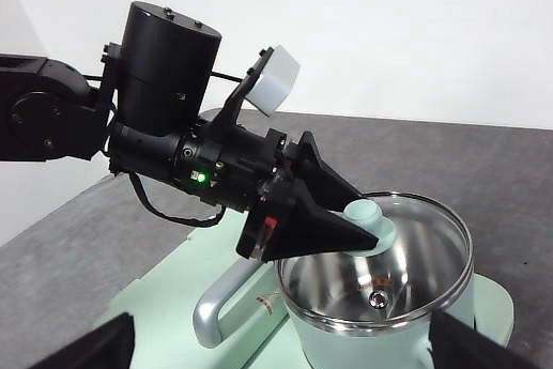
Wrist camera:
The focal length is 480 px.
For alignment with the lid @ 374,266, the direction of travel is right.
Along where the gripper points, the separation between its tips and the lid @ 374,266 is 0.26 m.
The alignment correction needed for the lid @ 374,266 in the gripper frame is 0.08 m right and 0.12 m down.
